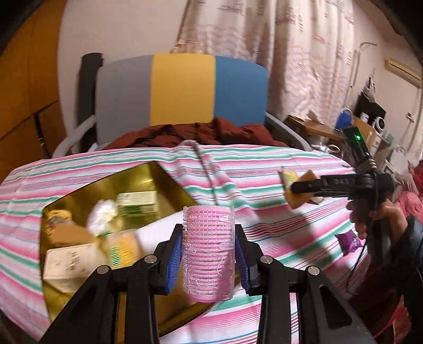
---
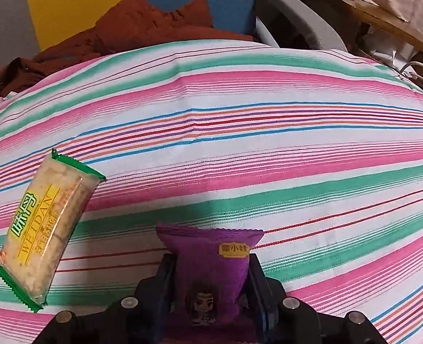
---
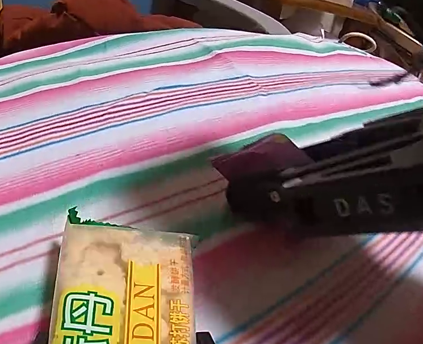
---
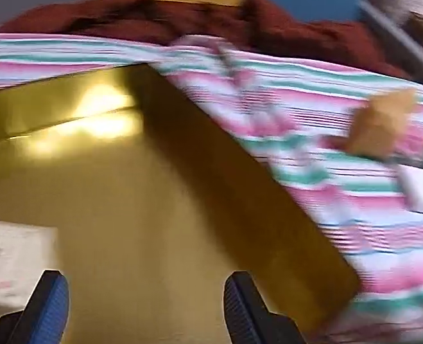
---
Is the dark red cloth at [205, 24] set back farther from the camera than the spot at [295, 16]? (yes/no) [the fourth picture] No.
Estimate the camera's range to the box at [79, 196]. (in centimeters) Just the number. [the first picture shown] 24.8
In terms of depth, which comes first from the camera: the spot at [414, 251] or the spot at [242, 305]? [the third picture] spot at [242, 305]
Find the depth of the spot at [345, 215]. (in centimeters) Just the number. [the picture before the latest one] 11.0
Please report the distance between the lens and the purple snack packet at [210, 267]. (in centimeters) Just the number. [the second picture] 9.0
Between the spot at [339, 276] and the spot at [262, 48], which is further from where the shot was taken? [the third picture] spot at [262, 48]
